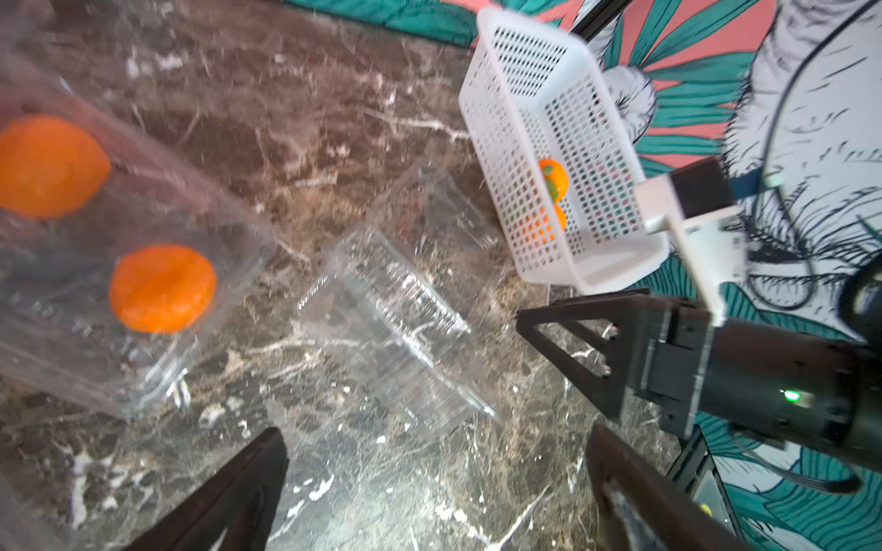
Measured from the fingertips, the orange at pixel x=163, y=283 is 7.9 inches away.
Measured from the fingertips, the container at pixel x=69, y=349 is 10.2 inches away.
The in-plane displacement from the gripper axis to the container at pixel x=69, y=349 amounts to 9.3 inches to the left and 1.9 inches down.
